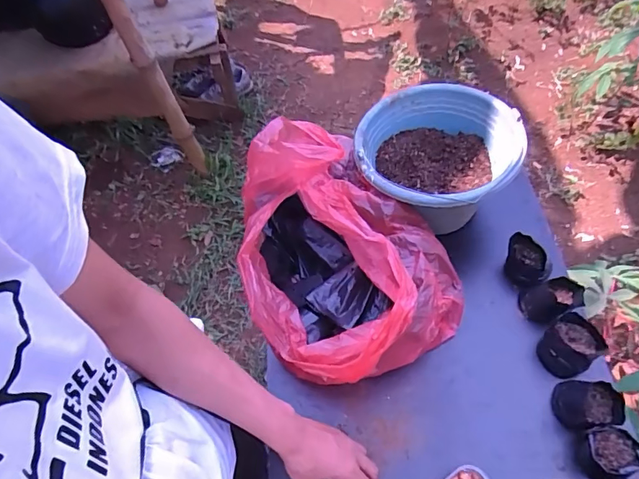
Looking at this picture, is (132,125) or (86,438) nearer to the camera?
(86,438)

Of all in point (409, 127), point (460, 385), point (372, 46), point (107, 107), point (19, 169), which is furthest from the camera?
point (372, 46)

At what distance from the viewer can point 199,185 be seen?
5.835ft

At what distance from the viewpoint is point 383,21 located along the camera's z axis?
2412 mm

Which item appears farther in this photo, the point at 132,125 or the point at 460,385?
the point at 132,125

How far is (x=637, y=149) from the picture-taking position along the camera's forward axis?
6.235 feet

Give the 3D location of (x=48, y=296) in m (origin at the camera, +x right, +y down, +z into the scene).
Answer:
(-0.171, 0.036, 0.286)

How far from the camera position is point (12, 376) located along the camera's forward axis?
0.848 ft

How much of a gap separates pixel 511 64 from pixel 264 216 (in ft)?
6.892

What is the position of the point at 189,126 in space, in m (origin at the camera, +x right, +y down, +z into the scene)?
(-0.457, -0.398, 1.611)

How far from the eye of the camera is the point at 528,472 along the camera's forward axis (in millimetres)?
575

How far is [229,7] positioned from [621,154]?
1.975 meters

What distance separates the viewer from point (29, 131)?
0.303 meters

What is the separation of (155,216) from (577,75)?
207.3 cm

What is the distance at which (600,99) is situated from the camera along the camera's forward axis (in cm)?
181.6

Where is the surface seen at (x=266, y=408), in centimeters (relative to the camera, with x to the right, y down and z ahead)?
(-5.6, 17.9, 46.9)

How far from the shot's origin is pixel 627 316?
1.180 m

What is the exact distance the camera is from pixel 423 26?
2513 millimetres

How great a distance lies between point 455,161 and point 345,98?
1.383m

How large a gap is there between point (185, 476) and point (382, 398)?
0.325 metres

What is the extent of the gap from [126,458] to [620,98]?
7.742 feet

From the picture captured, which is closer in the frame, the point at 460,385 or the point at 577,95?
the point at 460,385

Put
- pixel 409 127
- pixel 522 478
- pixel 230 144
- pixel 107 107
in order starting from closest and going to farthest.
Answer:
pixel 522 478 < pixel 409 127 < pixel 107 107 < pixel 230 144
